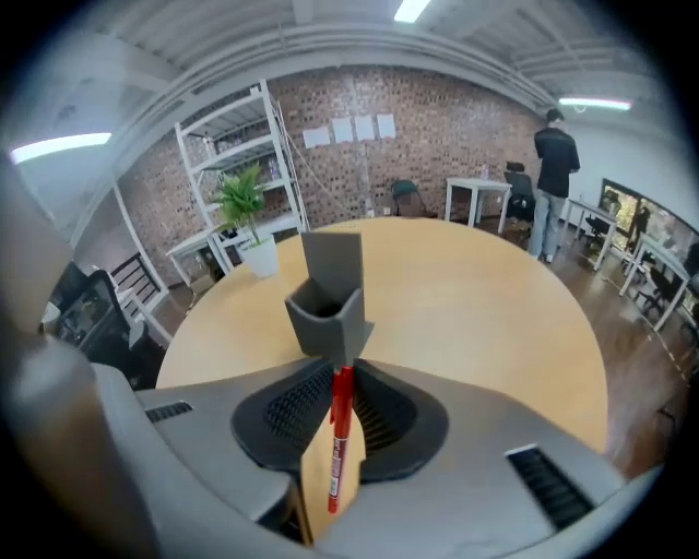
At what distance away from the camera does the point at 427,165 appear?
1.76 metres

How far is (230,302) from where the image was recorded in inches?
14.13

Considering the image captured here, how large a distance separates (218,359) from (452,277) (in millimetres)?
460

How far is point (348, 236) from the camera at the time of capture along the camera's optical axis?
0.496ft

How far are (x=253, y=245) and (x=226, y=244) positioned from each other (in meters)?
1.52

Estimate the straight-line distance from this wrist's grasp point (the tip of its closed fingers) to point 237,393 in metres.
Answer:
0.07

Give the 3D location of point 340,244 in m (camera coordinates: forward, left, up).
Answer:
(0.159, 0.007, 0.032)

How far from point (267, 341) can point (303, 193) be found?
80.29 inches

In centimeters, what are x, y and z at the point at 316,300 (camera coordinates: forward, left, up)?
(21.8, 4.2, -3.3)

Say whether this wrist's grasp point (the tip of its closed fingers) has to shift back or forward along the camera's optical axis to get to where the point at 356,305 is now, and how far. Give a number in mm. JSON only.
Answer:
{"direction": "forward", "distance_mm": 59}

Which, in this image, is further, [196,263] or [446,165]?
[196,263]

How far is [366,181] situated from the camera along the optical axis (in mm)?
1851

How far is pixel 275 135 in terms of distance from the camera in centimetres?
106.6

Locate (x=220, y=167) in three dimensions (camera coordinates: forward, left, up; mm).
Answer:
(1395, 1460, 1252)

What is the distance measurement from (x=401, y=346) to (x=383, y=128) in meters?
2.27

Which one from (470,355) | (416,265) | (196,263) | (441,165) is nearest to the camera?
(470,355)

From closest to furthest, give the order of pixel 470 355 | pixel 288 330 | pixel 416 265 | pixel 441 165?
pixel 470 355, pixel 288 330, pixel 416 265, pixel 441 165

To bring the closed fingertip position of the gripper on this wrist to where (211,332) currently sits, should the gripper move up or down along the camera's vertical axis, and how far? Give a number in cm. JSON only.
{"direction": "down", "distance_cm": 6.6}

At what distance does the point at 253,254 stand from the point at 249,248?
0.135ft

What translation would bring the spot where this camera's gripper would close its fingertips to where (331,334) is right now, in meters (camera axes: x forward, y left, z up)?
(0.049, 0.009, -0.004)

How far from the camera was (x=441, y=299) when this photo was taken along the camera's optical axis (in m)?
0.26

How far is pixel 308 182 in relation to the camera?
1.82m

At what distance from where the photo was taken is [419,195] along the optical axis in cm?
181.3

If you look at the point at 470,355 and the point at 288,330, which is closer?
the point at 470,355

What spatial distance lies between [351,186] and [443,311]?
6.619 feet

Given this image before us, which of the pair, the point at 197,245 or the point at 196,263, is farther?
the point at 196,263

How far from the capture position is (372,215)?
2098mm
